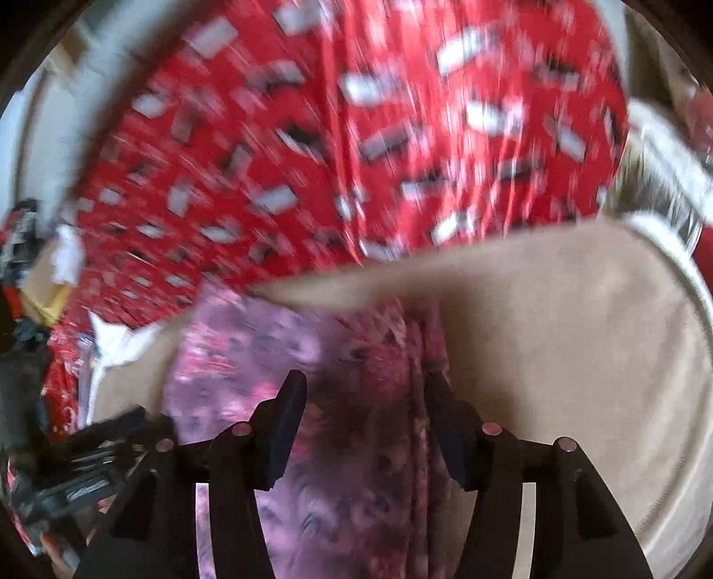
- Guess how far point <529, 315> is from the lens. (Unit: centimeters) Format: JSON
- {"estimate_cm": 14.1}
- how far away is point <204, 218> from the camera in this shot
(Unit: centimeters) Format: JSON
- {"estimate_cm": 25.2}
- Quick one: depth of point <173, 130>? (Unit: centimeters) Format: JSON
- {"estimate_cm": 16.8}
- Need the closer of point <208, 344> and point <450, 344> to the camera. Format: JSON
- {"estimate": "point <450, 344>"}
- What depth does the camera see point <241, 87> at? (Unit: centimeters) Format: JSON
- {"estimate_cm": 14.8}
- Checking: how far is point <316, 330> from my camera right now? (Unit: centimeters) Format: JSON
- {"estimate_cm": 16.7}
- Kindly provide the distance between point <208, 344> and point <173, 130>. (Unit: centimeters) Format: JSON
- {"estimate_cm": 19.9}
